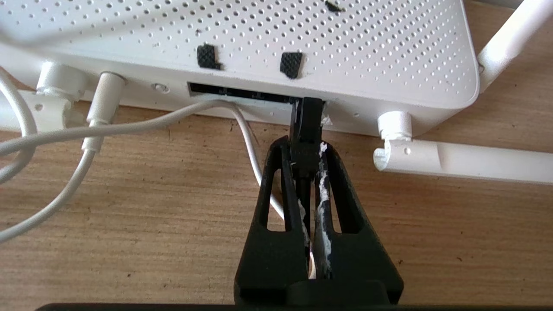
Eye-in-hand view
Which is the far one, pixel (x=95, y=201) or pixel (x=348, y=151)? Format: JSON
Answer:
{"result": "pixel (x=348, y=151)"}
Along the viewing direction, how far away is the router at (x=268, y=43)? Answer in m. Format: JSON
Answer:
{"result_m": 0.104}
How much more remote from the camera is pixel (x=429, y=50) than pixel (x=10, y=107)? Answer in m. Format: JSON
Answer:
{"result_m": 0.026}
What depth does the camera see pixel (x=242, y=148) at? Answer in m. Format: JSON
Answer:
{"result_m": 0.127}
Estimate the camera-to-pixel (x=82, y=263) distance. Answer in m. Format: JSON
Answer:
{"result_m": 0.102}
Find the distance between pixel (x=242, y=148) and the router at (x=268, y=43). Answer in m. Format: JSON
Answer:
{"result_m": 0.046}
